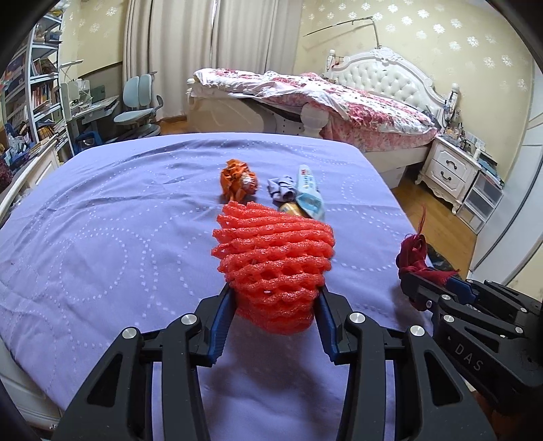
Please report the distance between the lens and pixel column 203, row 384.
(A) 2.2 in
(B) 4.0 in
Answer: B
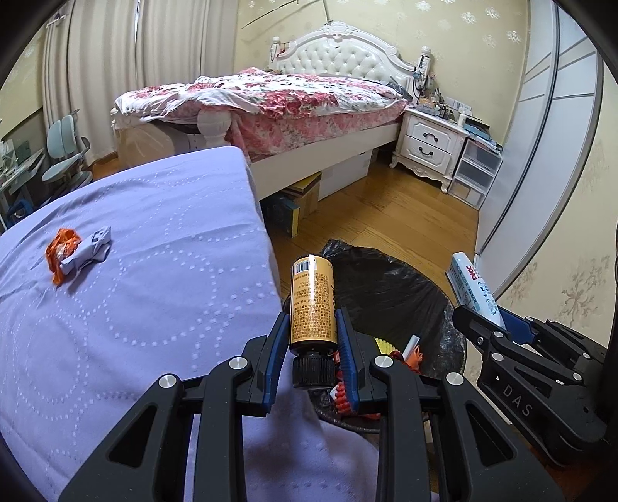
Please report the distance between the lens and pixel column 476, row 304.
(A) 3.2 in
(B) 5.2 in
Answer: B
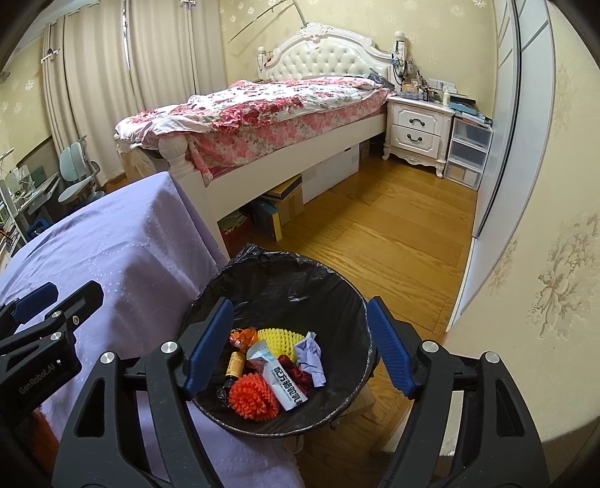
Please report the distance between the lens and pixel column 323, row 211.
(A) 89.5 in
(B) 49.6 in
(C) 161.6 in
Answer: B
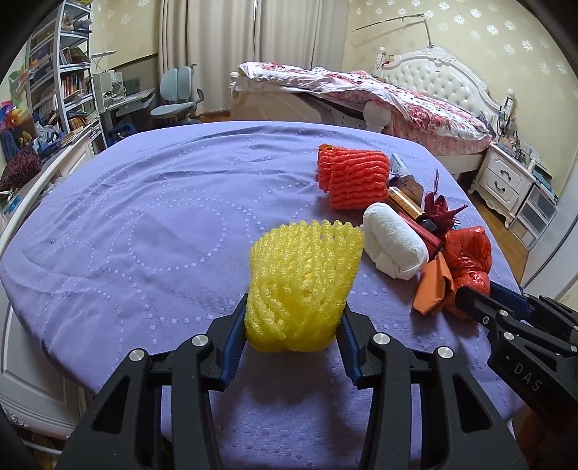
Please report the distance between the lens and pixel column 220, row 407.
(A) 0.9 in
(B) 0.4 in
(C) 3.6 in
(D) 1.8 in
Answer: C
